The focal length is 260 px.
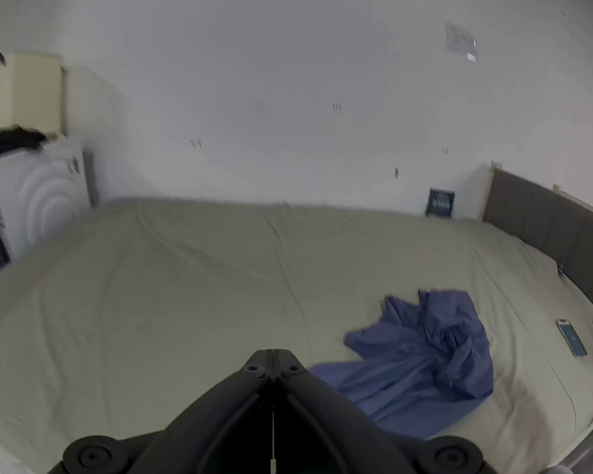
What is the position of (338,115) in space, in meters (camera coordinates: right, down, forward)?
(0.199, -0.547, 1.076)

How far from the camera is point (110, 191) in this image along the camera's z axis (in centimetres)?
83.5

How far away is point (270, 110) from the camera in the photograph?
1.044 metres

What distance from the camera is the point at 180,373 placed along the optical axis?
0.296m

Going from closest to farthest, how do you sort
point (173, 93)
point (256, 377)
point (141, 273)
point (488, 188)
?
point (256, 377) < point (141, 273) < point (173, 93) < point (488, 188)

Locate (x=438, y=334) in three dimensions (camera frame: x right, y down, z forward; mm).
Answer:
(245, 163, 378)

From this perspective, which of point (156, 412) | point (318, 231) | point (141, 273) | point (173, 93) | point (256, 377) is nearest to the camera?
point (256, 377)

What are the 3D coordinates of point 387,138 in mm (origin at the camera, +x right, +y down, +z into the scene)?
(443, -471, 1141)

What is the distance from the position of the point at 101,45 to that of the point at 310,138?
1.165 m

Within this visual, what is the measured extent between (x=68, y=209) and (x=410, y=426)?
3.463 feet

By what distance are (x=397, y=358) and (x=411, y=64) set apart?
123.4 cm

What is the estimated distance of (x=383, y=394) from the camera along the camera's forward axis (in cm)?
29.5

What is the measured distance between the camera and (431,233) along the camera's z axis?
821 mm

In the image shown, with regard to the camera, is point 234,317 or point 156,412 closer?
point 156,412

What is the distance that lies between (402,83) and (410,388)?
1217 millimetres

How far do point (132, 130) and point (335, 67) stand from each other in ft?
3.269

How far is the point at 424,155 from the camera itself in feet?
3.896

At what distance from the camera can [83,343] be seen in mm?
283

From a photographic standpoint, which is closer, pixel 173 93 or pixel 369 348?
pixel 369 348

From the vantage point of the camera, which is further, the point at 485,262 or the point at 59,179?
the point at 59,179

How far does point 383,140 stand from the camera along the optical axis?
1.144 m

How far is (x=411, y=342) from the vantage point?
0.382 m

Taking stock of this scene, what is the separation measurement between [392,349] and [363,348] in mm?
49
